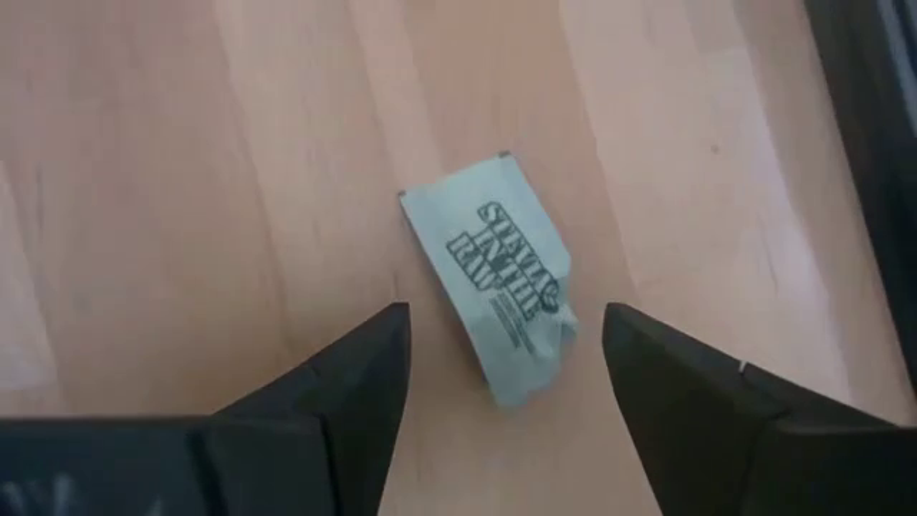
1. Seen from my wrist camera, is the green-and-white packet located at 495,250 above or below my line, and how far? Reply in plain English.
In the gripper frame, the green-and-white packet located at 495,250's up/down displacement from the approach line is 17 mm up.
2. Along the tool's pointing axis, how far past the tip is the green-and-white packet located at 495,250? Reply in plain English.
For the fingertips to be even with the green-and-white packet located at 495,250, the arm must advance 13 mm.
